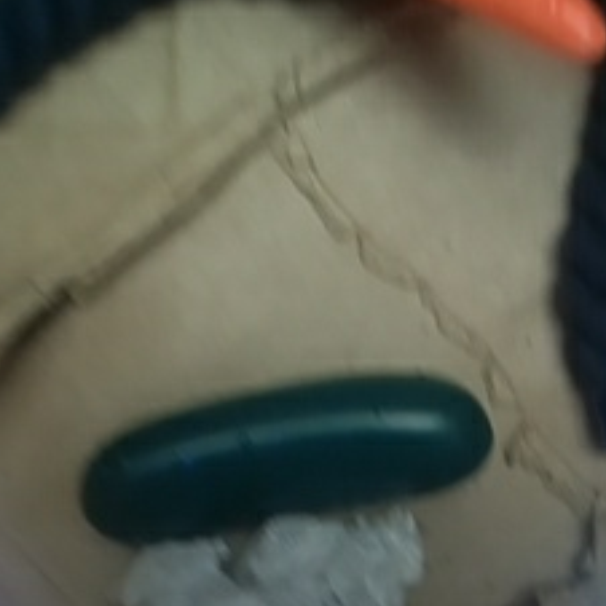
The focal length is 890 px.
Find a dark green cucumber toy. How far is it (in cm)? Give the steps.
Position in the image: (357, 441)
Edges: (83, 491), (487, 417)
Size in pixels = √((487 − 83)² + (491 − 417)²) = 411 px
Physical size ≈ 7.5 cm
Distance = focal length × physical size ÷ size in pixels = 890 × 7.5 ÷ 411 = 16.2 cm
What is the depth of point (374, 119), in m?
0.180
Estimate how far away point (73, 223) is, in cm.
17.6
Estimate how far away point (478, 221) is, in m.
0.178
